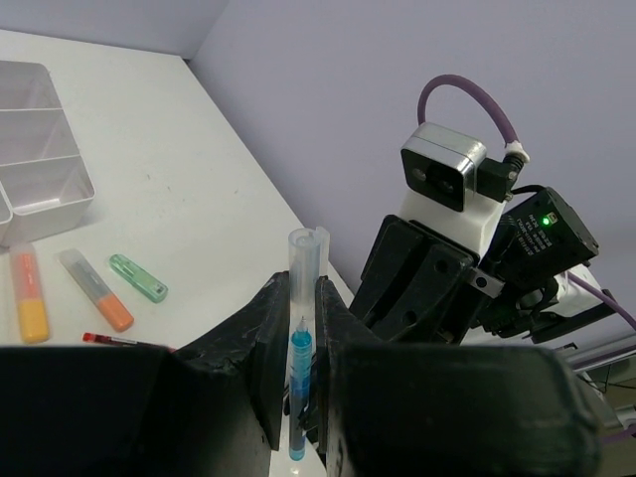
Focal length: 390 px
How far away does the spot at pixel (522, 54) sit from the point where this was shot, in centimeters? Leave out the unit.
62.9
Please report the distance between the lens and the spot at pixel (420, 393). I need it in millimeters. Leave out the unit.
31
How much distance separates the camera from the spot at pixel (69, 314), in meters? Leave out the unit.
0.442
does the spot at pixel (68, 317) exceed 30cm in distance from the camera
Yes.
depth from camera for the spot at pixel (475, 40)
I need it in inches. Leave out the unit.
25.7
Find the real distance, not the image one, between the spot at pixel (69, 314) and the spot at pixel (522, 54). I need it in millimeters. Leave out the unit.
754
